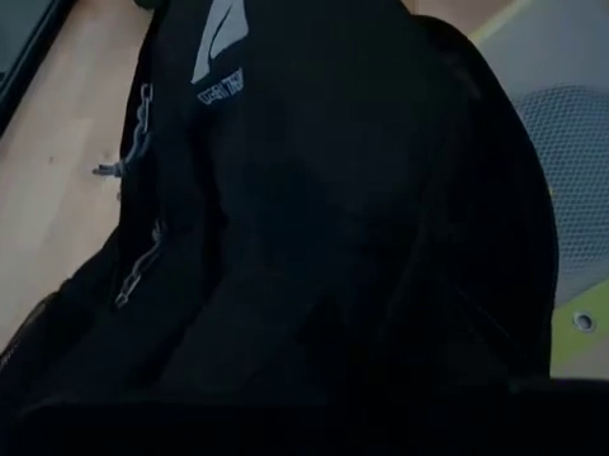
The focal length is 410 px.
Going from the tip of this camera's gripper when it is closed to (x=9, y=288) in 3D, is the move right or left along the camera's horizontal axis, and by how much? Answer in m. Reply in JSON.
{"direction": "left", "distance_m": 0.293}

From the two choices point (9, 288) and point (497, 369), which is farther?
point (9, 288)

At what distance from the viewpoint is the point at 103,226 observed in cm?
40.3

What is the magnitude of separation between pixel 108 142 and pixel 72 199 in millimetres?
75

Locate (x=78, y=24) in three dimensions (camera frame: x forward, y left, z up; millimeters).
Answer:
(564, 311, 280)

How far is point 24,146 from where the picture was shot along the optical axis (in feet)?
1.573

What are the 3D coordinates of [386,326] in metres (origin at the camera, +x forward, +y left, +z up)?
(0.080, -0.016, -0.019)

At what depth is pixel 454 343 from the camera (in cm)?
7.0

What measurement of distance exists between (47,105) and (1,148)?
0.073 meters

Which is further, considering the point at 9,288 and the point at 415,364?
the point at 9,288

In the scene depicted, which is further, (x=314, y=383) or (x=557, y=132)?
(x=557, y=132)

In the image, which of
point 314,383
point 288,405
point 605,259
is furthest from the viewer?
point 605,259

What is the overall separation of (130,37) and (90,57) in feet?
0.186

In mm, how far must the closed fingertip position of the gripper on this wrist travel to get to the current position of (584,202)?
302

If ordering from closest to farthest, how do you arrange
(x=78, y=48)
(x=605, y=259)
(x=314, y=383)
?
1. (x=314, y=383)
2. (x=605, y=259)
3. (x=78, y=48)

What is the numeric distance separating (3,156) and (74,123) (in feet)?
0.297

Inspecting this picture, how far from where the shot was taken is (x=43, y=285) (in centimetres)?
38.4

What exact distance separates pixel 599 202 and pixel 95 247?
440 millimetres

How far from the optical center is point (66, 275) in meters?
0.383

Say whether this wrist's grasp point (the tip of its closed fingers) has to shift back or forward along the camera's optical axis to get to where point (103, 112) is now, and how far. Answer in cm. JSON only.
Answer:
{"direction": "forward", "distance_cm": 37.0}

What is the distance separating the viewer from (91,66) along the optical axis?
52.1 centimetres

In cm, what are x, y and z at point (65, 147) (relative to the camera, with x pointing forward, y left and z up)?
(46.5, 27.1, 9.1)

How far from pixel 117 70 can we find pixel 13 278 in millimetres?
273

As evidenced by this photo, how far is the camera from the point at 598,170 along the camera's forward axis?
0.330 meters

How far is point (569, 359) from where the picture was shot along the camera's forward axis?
0.899ft

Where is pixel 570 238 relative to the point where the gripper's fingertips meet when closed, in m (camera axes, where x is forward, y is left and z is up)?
(0.202, -0.193, 0.012)

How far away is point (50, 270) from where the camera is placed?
39.1cm
